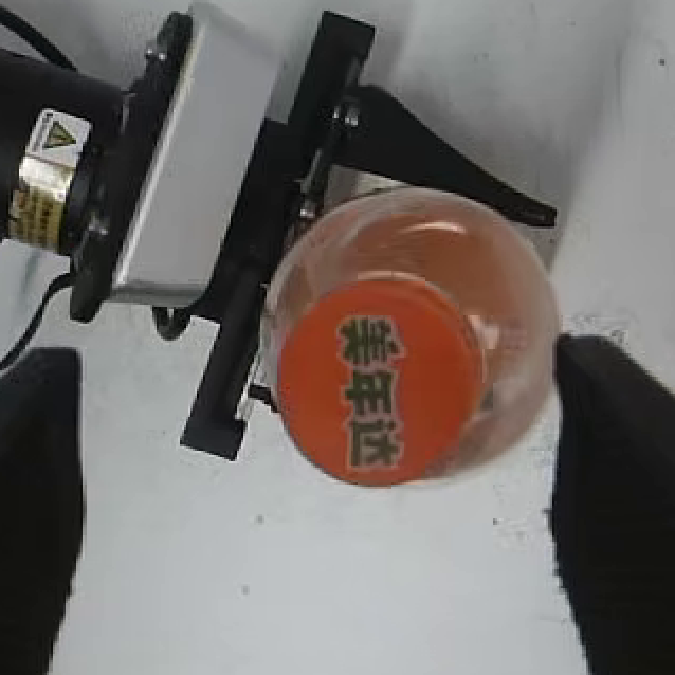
Input: What length does the label located at (58, 140) have in inches?
Output: 1.6 inches
Input: How wide does the label located at (58, 140) measure in inches?
Output: 0.6 inches
Input: Any idea how wide the cap located at (381, 358) is in inches?
Output: 1.2 inches
Input: Kindly provide the distance between the bottle located at (411, 316) and the label located at (58, 140). (Unit: inches)
Output: 7.2 inches
Input: Range to the cap located at (381, 358) in inches?
Output: 6.0 inches
